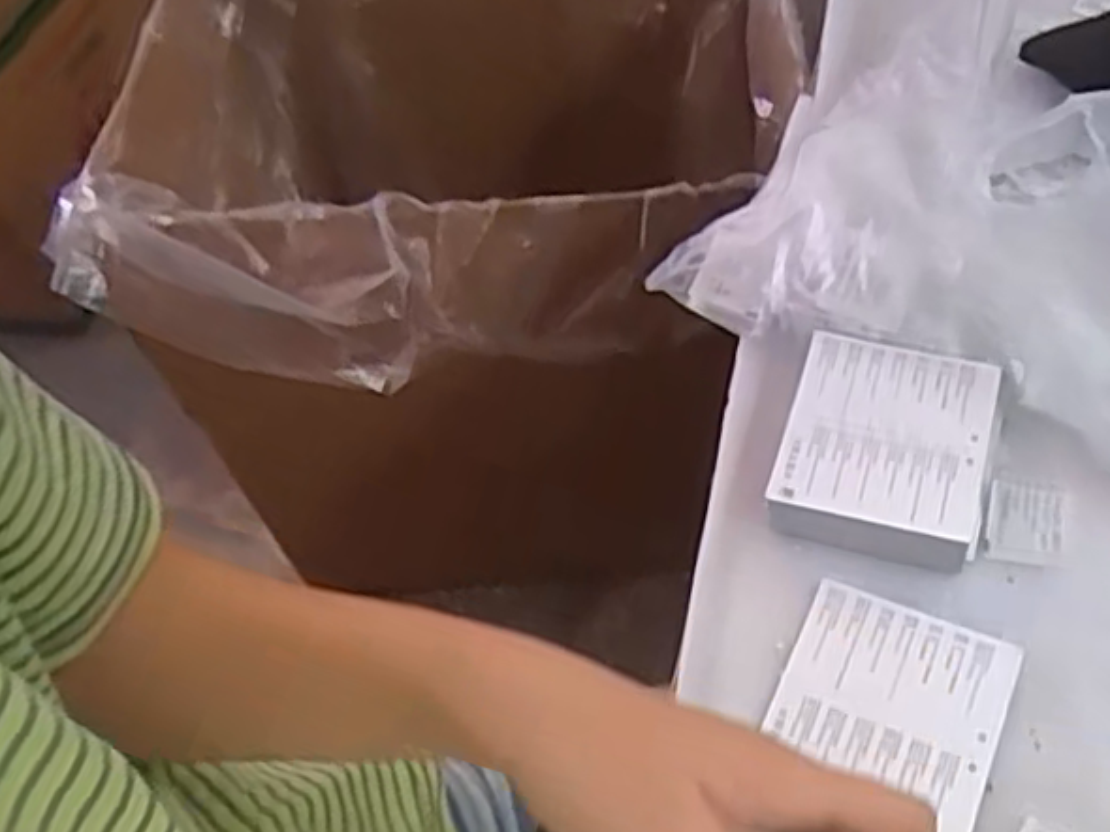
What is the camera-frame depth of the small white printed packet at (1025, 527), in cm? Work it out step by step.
Edges: (1024, 480), (1024, 565)
Actual size across the line of sight ≈ 3.9 cm
Apparent size = 565 - 480 = 85 px
Focal length ≈ 1110 px
Depth = focal length · actual size / apparent size = 1110 · 3.9 / 85 = 50.9 cm
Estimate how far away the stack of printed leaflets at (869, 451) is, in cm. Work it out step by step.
Edges: (780, 438), (986, 483)
Actual size across the line of sight ≈ 9.8 cm
Apparent size = √((986 - 780)² + (483 - 438)²) = 211 px
Depth = focal length · actual size / apparent size = 1110 · 9.8 / 211 = 51.6 cm
